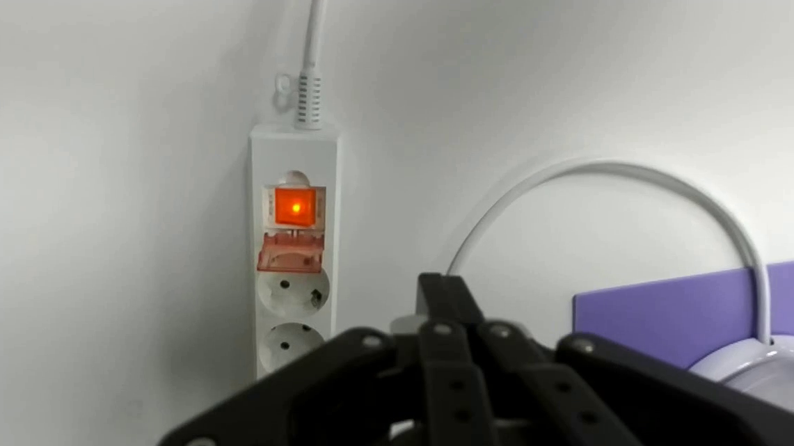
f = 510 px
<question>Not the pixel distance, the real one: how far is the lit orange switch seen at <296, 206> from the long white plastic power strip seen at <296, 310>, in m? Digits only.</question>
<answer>0.065</answer>
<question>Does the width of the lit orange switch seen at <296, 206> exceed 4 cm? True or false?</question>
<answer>false</answer>
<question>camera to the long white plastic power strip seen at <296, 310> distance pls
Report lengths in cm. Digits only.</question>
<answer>30.2</answer>
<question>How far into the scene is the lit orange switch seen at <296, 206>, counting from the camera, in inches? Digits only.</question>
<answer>10.9</answer>
